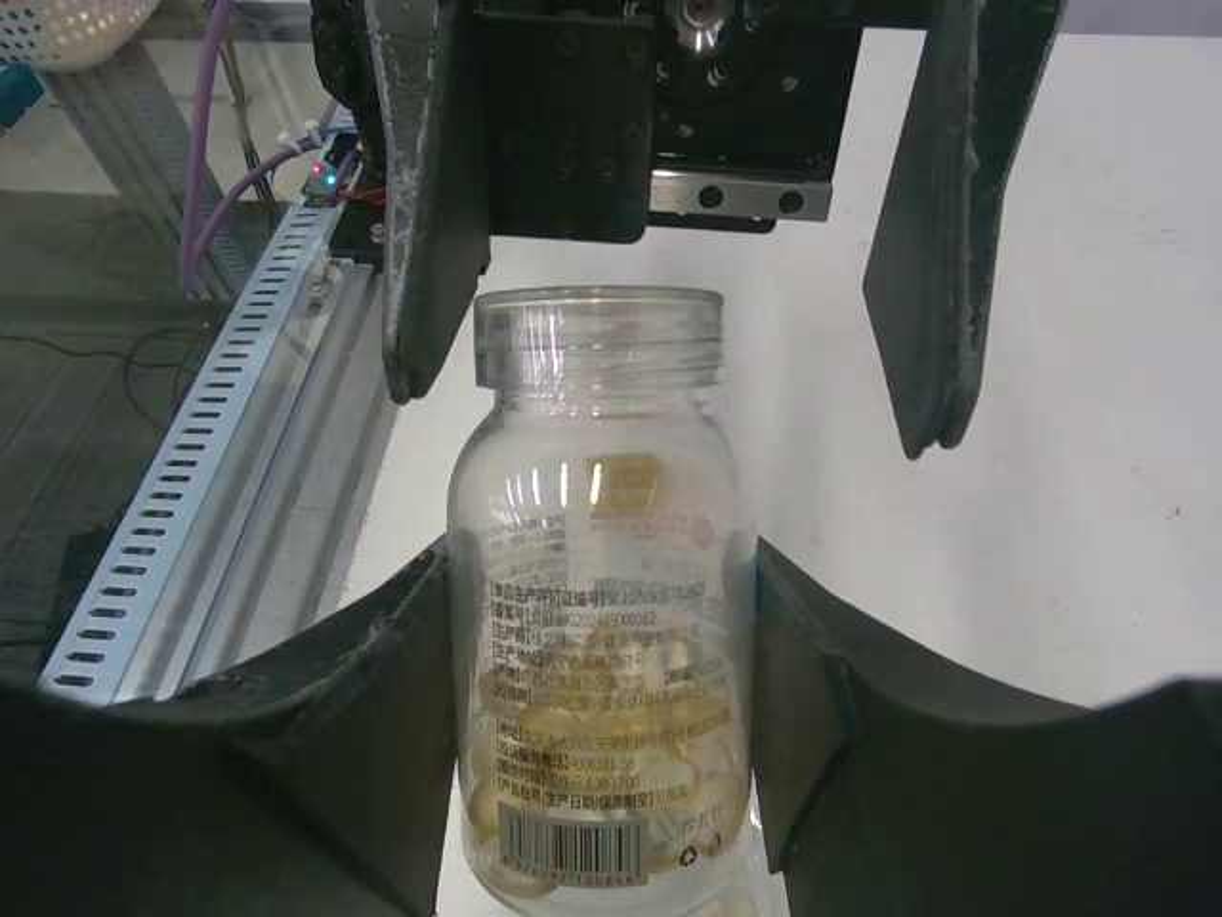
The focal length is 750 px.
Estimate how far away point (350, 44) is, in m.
0.416
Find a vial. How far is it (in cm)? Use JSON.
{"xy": [604, 533], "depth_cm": 10.3}
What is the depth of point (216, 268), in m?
1.011
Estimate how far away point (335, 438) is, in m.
0.410
